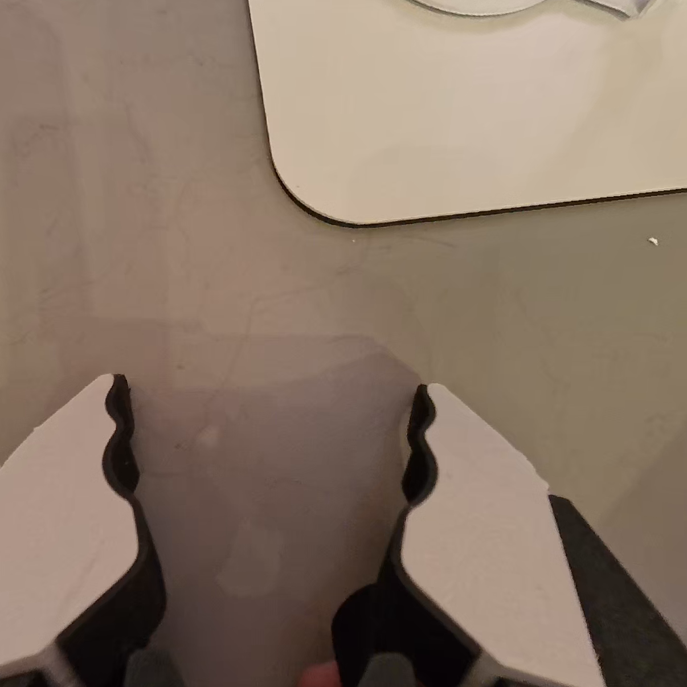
From the look of it, pixel x=44, y=10 is 0.17 meters from the camera.
Pixel x=611, y=317 and pixel x=7, y=647 differ in depth, and the closer of them is pixel x=7, y=647.
Comparing how far pixel x=26, y=366 and pixel x=608, y=227 are from the camera, the nearer is pixel x=26, y=366.
Measured point to point, pixel x=611, y=317 and pixel x=608, y=227 are 0.03 meters apart.
Along the camera's viewing axis, pixel x=493, y=322 is 0.16 meters out.
Seen from the camera, pixel x=507, y=166 lies at a depth of 0.18 meters.
